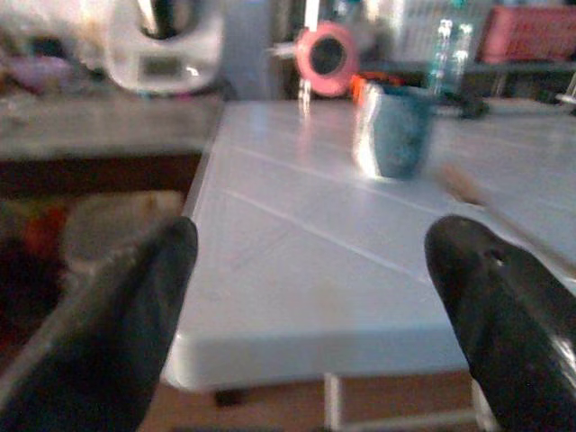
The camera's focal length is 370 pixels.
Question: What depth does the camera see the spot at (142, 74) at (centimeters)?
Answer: 87.9

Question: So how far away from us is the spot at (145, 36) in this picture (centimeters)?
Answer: 90.4

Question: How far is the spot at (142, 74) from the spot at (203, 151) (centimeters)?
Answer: 44.5

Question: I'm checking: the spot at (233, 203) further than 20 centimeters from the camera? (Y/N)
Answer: Y

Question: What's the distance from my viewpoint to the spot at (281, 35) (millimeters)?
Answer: 984

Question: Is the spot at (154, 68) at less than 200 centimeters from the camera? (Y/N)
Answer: Y

